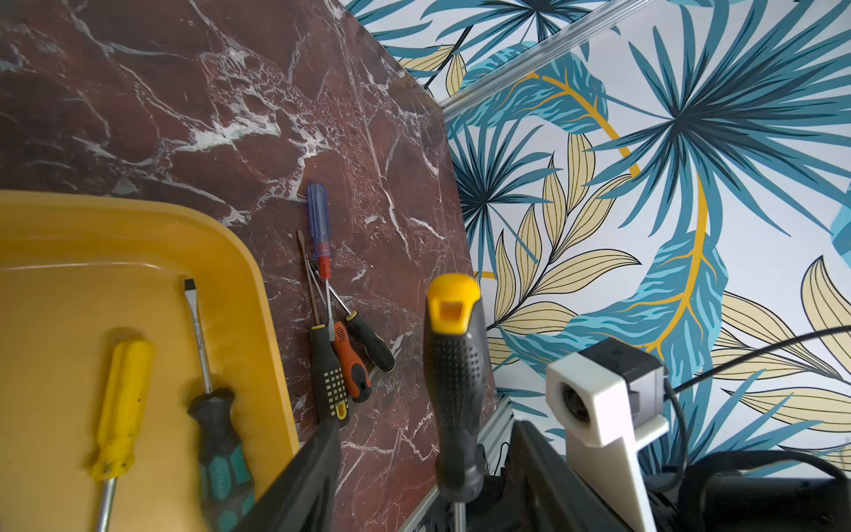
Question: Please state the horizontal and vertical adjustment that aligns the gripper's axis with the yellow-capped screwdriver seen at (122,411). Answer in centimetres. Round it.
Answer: 17 centimetres left, 6 centimetres down

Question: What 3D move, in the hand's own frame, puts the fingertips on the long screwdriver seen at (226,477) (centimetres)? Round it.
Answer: 13 centimetres left, 12 centimetres down, 5 centimetres forward

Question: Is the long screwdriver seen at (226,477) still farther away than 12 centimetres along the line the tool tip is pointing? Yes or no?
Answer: no

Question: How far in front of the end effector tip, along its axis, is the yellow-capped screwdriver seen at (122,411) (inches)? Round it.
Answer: 2 inches

